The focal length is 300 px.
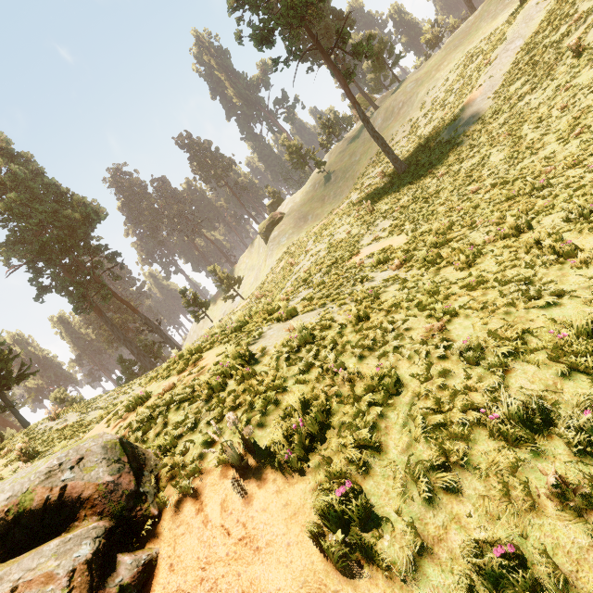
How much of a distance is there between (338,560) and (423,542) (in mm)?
871

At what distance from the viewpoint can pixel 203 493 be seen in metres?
3.94

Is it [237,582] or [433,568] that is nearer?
[433,568]

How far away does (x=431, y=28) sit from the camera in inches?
2338

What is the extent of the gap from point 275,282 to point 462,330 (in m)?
23.4

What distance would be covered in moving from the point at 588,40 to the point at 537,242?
1481 cm

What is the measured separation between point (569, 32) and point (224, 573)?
2490cm

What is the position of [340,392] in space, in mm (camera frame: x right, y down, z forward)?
(700, 1525, 4715)

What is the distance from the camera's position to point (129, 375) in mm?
40719

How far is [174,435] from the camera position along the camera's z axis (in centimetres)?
489

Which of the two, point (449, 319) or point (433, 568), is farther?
point (449, 319)

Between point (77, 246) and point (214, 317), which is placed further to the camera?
point (214, 317)

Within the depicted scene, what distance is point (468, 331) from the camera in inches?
199

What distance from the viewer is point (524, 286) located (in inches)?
216

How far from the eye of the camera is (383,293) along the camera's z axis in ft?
25.4

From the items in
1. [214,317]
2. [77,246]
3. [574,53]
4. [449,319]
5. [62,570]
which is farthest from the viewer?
[214,317]

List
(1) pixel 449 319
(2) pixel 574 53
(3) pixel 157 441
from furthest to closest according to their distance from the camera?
(2) pixel 574 53
(1) pixel 449 319
(3) pixel 157 441

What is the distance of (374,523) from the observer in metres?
3.15

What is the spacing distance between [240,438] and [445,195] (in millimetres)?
14589

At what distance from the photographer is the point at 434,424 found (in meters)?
3.82

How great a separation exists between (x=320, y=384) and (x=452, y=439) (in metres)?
2.07

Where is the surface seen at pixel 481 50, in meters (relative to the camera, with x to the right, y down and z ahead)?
(15.39, -20.48, 24.69)

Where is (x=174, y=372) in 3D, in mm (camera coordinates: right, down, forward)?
(-3164, 1985, 7699)
